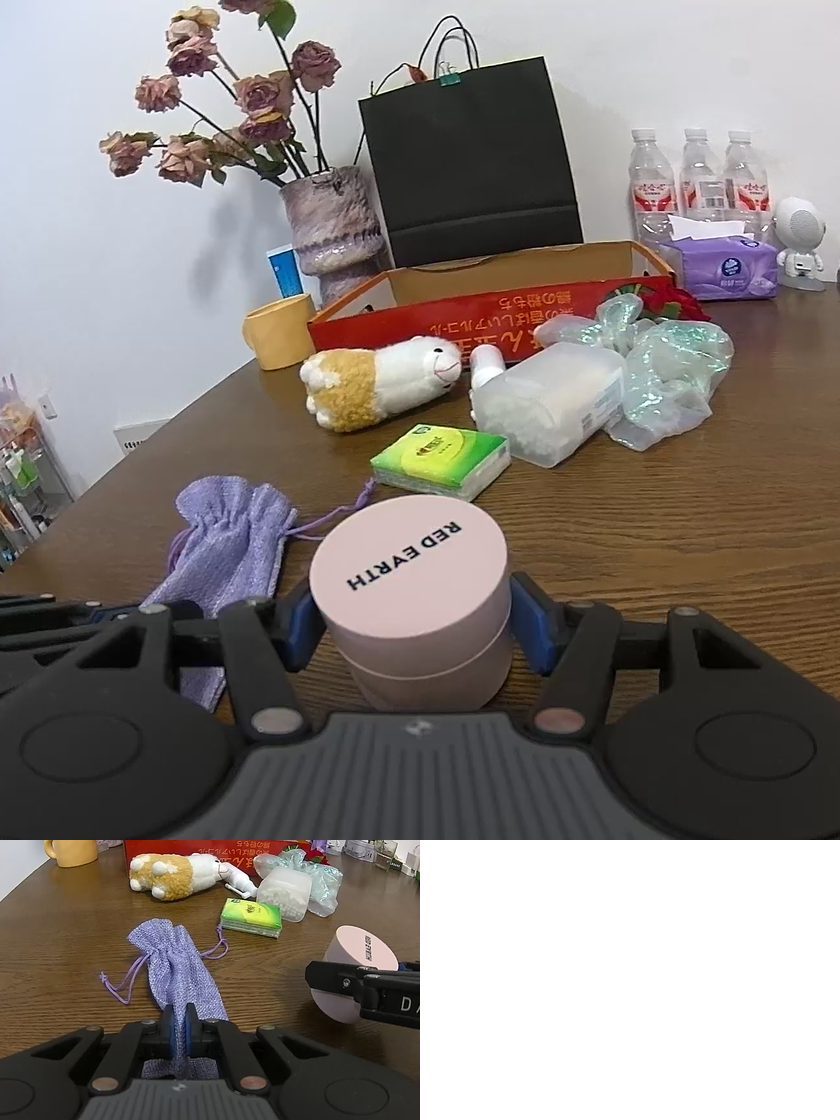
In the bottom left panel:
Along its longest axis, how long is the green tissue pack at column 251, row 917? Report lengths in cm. I'd put the green tissue pack at column 251, row 917 at 7 centimetres.
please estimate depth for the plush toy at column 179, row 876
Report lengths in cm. I'd estimate 30 centimetres.
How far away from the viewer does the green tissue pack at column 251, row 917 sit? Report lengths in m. Close to 0.26 metres.
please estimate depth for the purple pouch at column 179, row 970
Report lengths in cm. Depth: 17 centimetres.
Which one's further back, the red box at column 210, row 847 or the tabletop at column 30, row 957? The more distant is the red box.
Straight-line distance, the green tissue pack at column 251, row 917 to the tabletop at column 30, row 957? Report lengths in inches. Looks like 9 inches.
